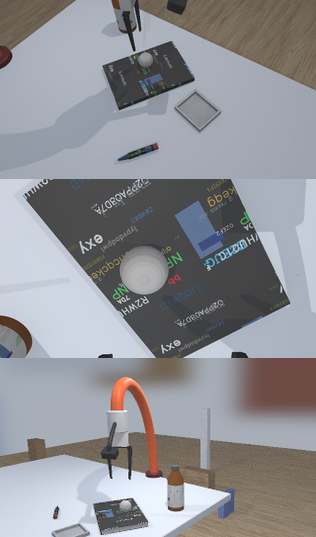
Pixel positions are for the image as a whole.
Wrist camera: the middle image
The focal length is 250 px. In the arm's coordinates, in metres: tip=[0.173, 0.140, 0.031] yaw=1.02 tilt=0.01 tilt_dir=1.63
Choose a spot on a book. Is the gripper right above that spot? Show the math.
Book: pixel (192, 243)
Where the gripper would land: (163, 282)
Error right in the image ≈ 0.028 m
Error up in the image ≈ 0.024 m
Image right, in the arm's axes = (cos(yaw), sin(yaw)) = (cos(1.02), sin(1.02)) = (0.523, 0.852)
Image up, in the arm's axes = (-sin(yaw), cos(yaw)) = (-0.852, 0.523)
Move = error right × image right + error up × image up = 0.028 × (0.523, 0.852) + 0.024 × (-0.852, 0.523) = (-0.006, 0.036) m
New position = tip + move = (0.173, 0.140) + (-0.006, 0.036) = (0.167, 0.176) m
Length of the move = √((-0.006)² + 0.036²) = 0.036 m
Lined up (within 0.02 m)? 0.036 ≥ 0.02, so no
